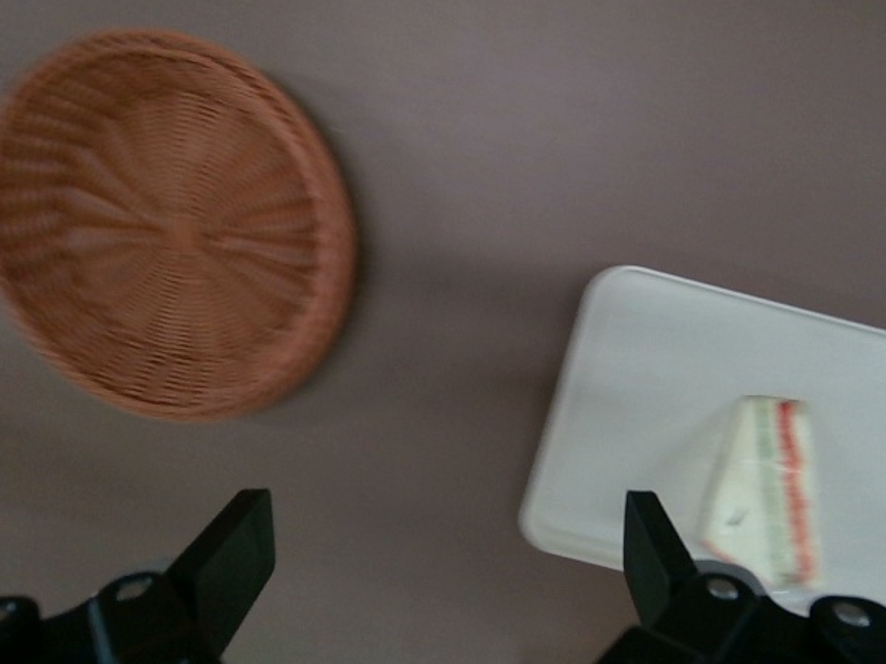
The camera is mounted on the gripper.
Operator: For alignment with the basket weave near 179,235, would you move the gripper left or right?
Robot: left
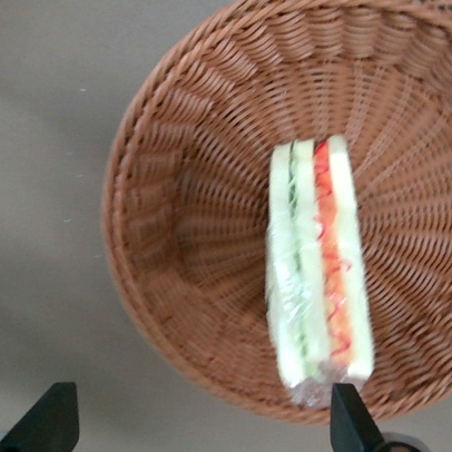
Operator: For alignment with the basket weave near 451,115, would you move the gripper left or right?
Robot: right
